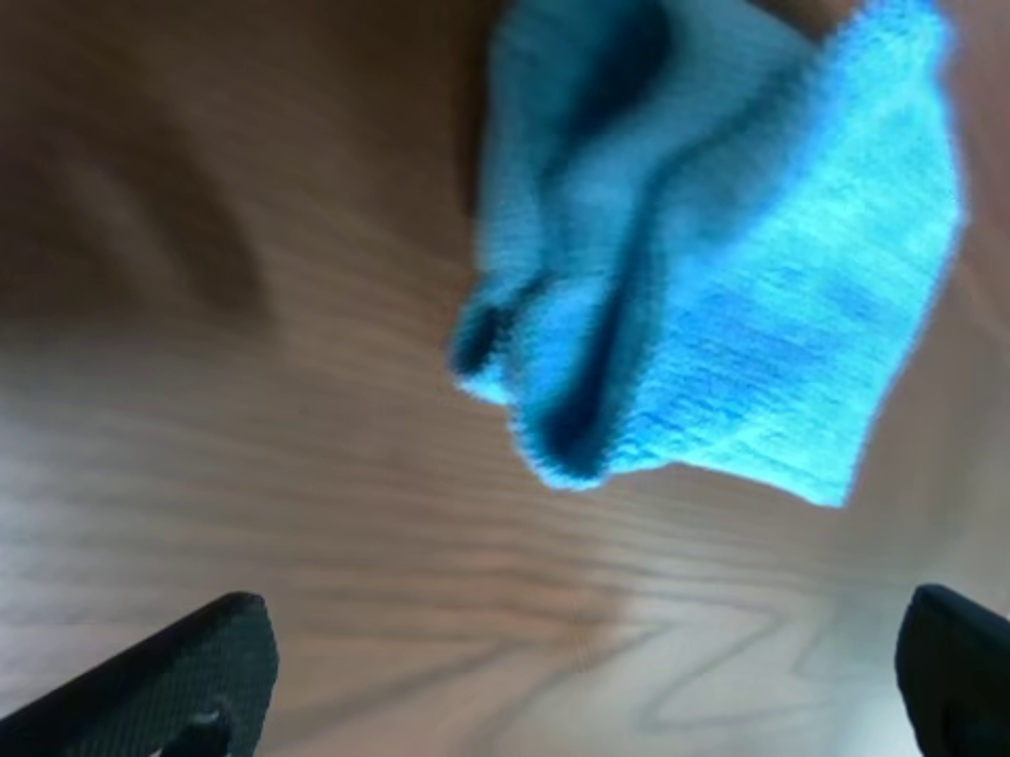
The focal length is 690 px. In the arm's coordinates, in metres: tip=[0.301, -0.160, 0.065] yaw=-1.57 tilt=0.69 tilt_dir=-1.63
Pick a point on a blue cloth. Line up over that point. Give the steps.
Blue cloth: at (720, 192)
Where the gripper would land: (340, 401)
Gap right in the image ≈ 0.065 m
Gap up in the image ≈ 0.044 m
Image right, in the arm's axes = (cos(yaw), sin(yaw)) = (cos(-1.57), sin(-1.57)) = (0.001, -1.000)
Image up, in the arm's axes = (-sin(yaw), cos(yaw)) = (1.000, 0.001)
Move = gap right · image right + gap up · image up = 0.065 · (0.001, -1.000) + 0.044 · (1.000, 0.001) = (0.044, -0.065) m
Goal = tip + move = (0.301, -0.160) + (0.044, -0.065) = (0.345, -0.225) m
Distance to move = √(0.044² + (-0.065)²) = 0.078 m
Lined up before the move (within 0.02 m)? 0.078 ≥ 0.02, so no
